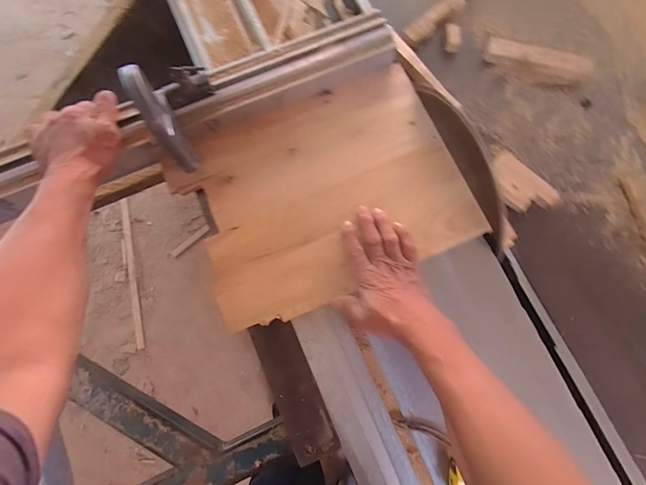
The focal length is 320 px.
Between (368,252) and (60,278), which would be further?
(368,252)

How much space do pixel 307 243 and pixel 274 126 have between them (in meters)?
0.191

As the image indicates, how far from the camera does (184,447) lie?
45.0cm

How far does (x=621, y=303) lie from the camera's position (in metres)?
0.443

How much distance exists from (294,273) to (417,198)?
20.4 cm

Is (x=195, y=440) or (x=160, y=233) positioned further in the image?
(x=160, y=233)

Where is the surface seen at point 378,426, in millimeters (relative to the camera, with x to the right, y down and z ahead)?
(72, 240, 414)

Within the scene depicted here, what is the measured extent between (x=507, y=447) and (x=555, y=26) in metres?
0.639

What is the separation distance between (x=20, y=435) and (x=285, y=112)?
448 mm

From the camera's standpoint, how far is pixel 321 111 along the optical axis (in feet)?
1.574

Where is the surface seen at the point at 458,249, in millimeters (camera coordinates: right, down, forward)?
(196, 10, 457)

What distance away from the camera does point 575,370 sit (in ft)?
1.409

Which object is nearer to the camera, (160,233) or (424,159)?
(424,159)

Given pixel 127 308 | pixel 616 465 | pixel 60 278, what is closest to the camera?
pixel 60 278

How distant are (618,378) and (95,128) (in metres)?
0.756

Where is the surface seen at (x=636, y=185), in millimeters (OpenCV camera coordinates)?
(467, -85, 472)

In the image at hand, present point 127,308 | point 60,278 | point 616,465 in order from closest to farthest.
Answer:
1. point 60,278
2. point 616,465
3. point 127,308

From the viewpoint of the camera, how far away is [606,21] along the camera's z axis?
52.1cm

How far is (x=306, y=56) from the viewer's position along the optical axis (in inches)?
17.93

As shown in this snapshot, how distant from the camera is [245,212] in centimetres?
45.4

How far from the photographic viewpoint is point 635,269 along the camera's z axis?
1.478ft

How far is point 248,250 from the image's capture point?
440mm

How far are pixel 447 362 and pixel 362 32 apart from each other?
0.454 meters
